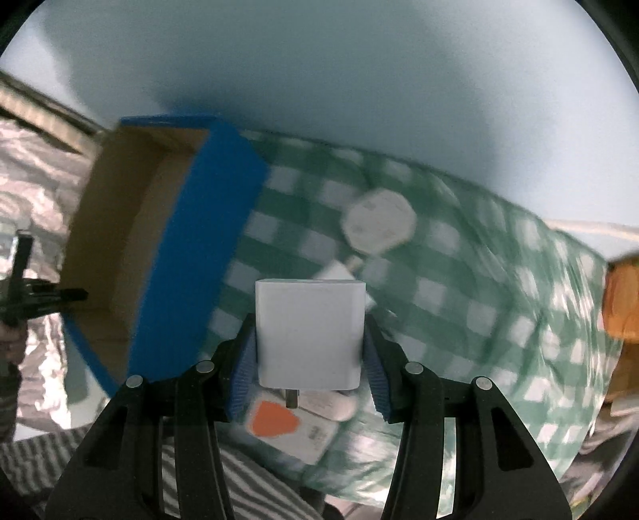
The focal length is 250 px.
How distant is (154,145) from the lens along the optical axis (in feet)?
1.033

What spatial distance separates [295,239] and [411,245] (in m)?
0.123

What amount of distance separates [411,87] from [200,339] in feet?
1.085

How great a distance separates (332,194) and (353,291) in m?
0.181

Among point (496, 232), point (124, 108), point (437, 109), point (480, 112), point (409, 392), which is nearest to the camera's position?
point (409, 392)

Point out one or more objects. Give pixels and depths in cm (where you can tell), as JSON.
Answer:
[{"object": "brown carton", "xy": [621, 304]}, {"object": "white cube-shaped charger", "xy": [310, 332], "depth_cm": 10.2}, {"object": "green checked cloth", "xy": [459, 304], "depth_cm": 21.5}, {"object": "round white plug", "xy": [380, 222], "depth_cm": 22.6}]

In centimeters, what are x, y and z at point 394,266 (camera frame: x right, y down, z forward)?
(8.5, 0.7, 23.7)

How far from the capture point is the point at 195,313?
0.242 metres

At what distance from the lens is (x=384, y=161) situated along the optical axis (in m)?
0.253

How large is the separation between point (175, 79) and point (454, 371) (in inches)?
18.03

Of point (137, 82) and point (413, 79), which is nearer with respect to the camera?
point (413, 79)

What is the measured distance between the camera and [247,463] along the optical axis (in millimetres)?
198

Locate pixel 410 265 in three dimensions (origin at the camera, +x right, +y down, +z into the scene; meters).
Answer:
(0.101, 0.005, 0.233)

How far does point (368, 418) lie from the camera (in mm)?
215

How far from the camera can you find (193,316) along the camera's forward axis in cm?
24.0

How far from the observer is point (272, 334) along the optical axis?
10.3 cm

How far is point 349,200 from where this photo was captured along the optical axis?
10.15 inches

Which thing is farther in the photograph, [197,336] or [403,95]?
[197,336]
